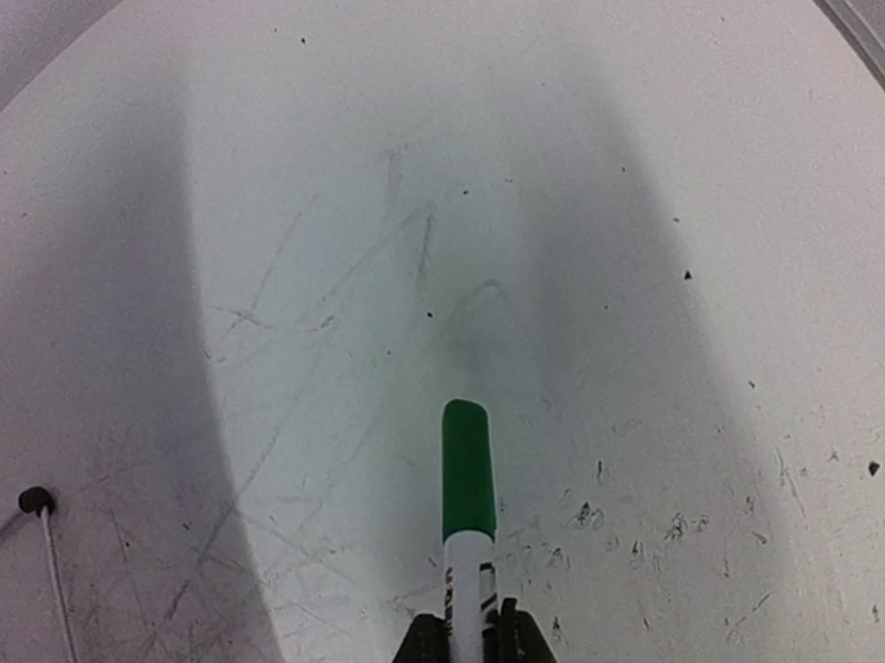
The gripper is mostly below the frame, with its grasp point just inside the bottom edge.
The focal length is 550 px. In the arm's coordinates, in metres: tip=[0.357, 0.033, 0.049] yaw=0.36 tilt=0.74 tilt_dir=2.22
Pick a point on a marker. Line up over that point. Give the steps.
Marker: at (469, 494)
Going straight down, the gripper lands at: (482, 635)
Error right in the image ≈ -0.007 m
Error up in the image ≈ 0.027 m
Image right, in the arm's axes = (cos(yaw), sin(yaw)) = (cos(0.36), sin(0.36)) = (0.936, 0.352)
Image up, in the arm's axes = (-sin(yaw), cos(yaw)) = (-0.352, 0.936)
Move = error right · image right + error up · image up = -0.007 · (0.936, 0.352) + 0.027 · (-0.352, 0.936) = (-0.016, 0.023) m
Target = tip + move = (0.357, 0.033) + (-0.016, 0.023) = (0.341, 0.056) m
Length of the move = √((-0.016)² + 0.023²) = 0.028 m
Already lined up (within 0.02 m)? 0.028 ≥ 0.02, so no
